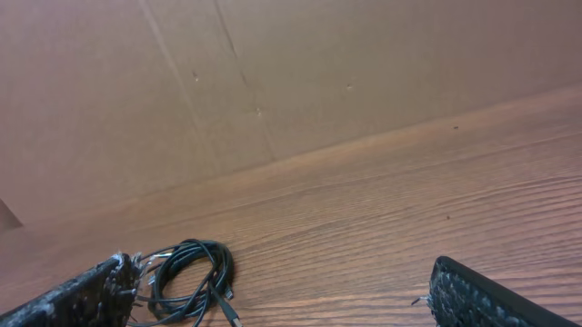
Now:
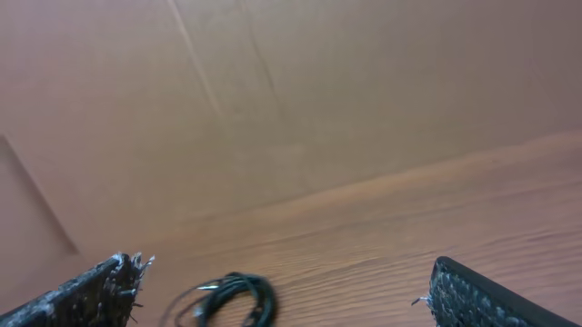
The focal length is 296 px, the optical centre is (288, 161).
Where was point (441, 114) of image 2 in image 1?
[404, 81]
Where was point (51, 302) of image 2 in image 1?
on the gripper
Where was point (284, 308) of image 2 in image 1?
[242, 272]
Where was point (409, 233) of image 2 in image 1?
[368, 197]
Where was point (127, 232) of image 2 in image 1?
[78, 204]
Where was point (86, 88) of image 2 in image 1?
[16, 39]
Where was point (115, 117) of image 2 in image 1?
[56, 75]
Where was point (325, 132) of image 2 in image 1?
[288, 96]
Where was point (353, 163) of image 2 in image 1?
[316, 129]
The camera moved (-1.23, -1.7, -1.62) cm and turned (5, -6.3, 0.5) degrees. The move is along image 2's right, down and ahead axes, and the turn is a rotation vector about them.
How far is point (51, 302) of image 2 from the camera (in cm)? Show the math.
In image 1: it moves with the camera, so can't triangulate
Estimated depth ≈ 6.1 cm
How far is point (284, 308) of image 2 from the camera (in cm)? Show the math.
In image 1: (242, 272)
Lens distortion: small
With the camera's turn undone = (242, 272) rotated by (-5, 6.3, -0.5) degrees = (275, 301)
Disparity in x = 275 - 284 = -9 px, too small to triangulate
Estimated depth ≈ 38.2 cm
